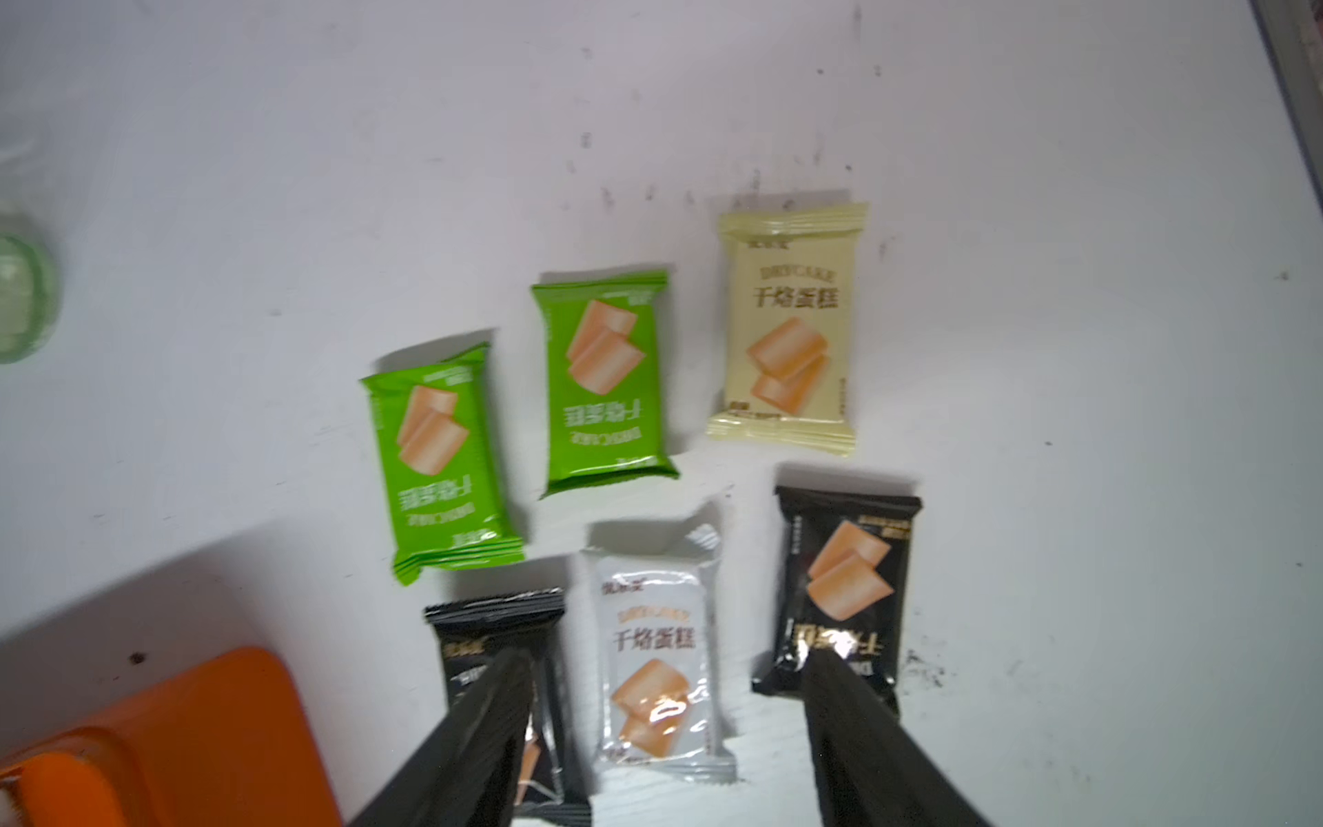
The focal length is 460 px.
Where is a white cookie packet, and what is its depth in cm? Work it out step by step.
Location: (654, 593)
Opposite edges: (600, 661), (712, 653)
Size in the image = sqrt((712 - 600)^2 + (661 - 653)^2) = 112 px
Real size ≈ 4.1 cm
Depth = focal length * real size / size in the image = 460 * 4.1 / 112 = 16.8 cm
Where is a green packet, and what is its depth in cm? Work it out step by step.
Location: (429, 409)
Opposite edges: (384, 474), (493, 455)
Size in the image = sqrt((493 - 384)^2 + (474 - 455)^2) = 111 px
Real size ≈ 4.4 cm
Depth = focal length * real size / size in the image = 460 * 4.4 / 111 = 18.2 cm
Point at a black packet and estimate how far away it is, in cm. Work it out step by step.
Location: (861, 635)
Opposite edges: (780, 589), (901, 603)
Size in the image = sqrt((901 - 780)^2 + (603 - 589)^2) = 122 px
Real size ≈ 4.3 cm
Depth = focal length * real size / size in the image = 460 * 4.3 / 122 = 16.2 cm
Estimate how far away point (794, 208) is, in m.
0.19
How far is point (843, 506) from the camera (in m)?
0.17
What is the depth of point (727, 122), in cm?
18.9
